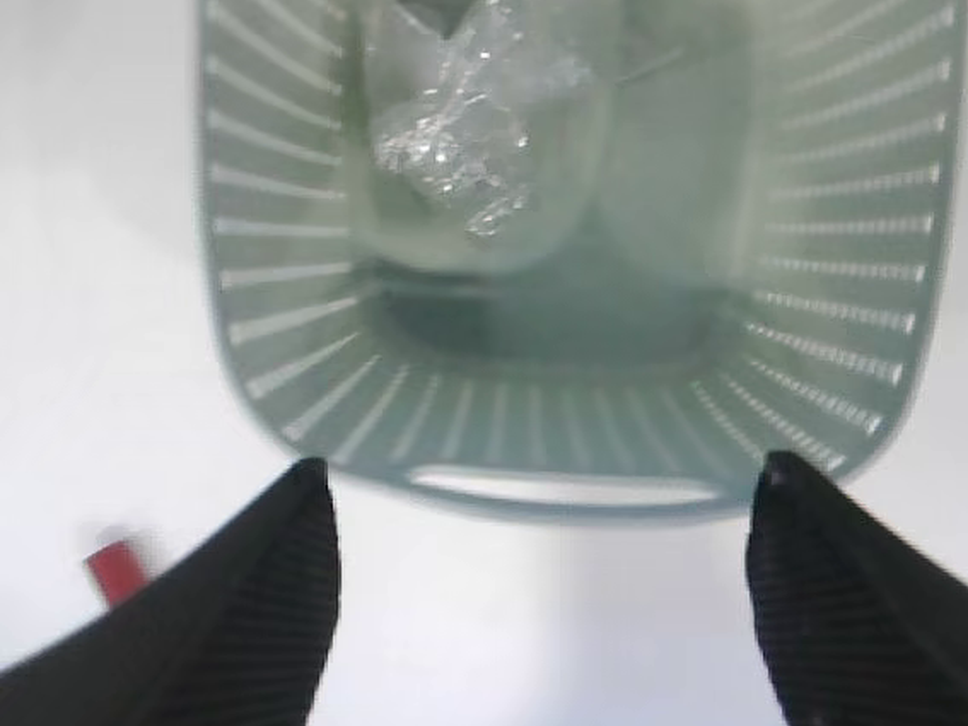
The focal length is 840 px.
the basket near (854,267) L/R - right
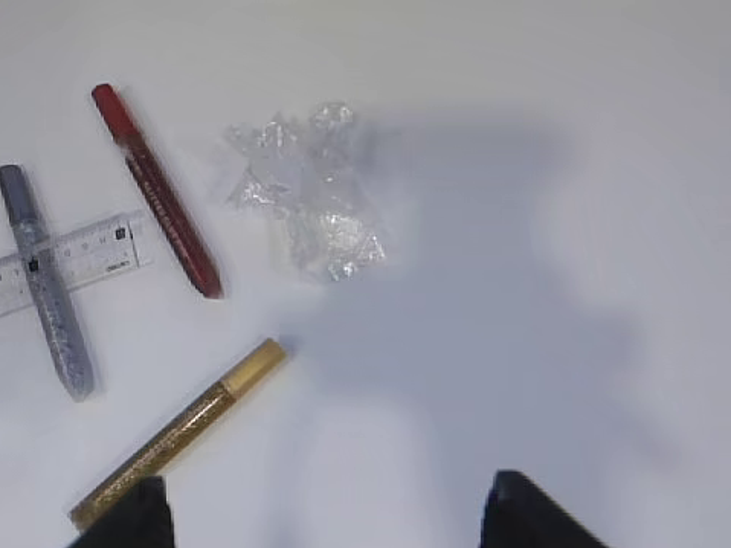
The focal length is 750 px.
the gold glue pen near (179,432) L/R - left
